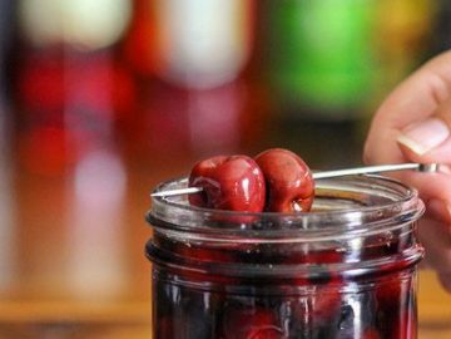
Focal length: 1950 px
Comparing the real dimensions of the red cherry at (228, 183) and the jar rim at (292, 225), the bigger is the jar rim.
